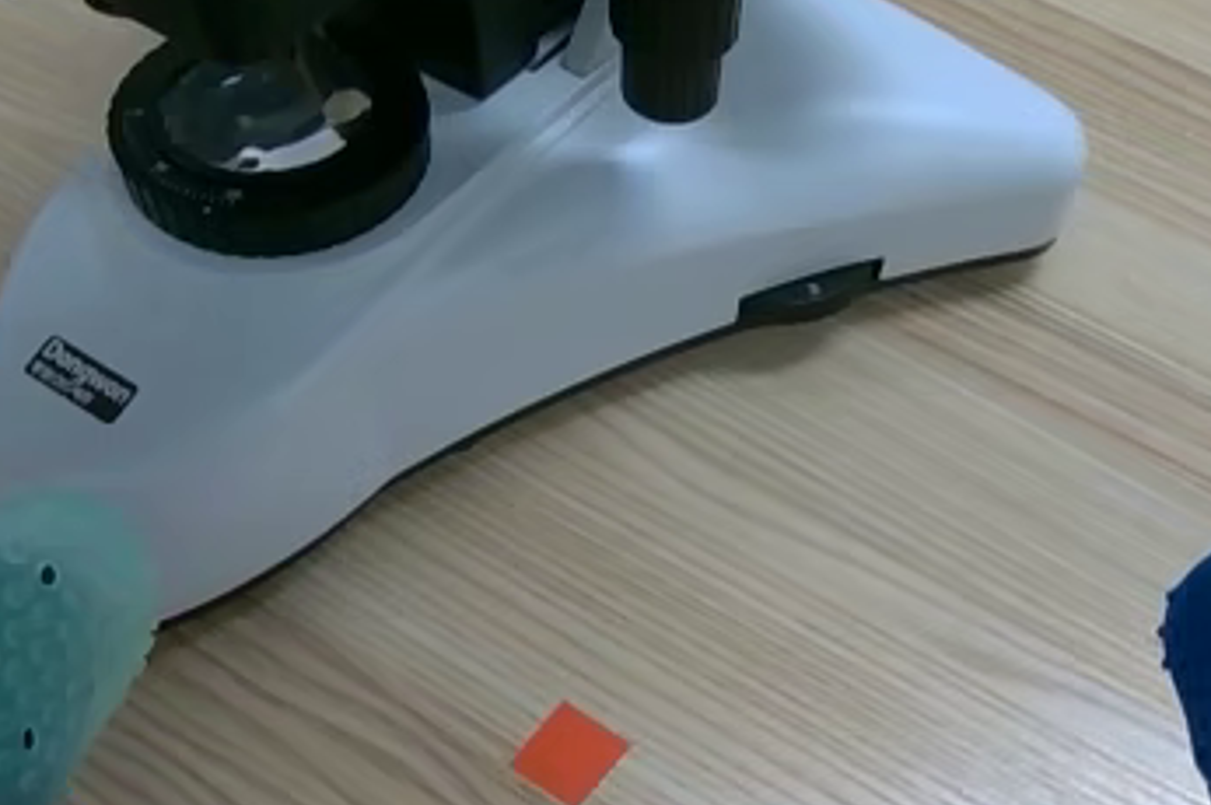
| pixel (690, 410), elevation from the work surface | 0.0 cm |
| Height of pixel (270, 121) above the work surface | 9.1 cm |
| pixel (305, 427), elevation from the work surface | 5.1 cm |
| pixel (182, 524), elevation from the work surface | 4.0 cm |
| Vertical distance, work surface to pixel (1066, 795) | 0.0 cm |
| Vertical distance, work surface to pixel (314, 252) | 7.4 cm |
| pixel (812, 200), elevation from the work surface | 4.7 cm |
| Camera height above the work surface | 28.7 cm |
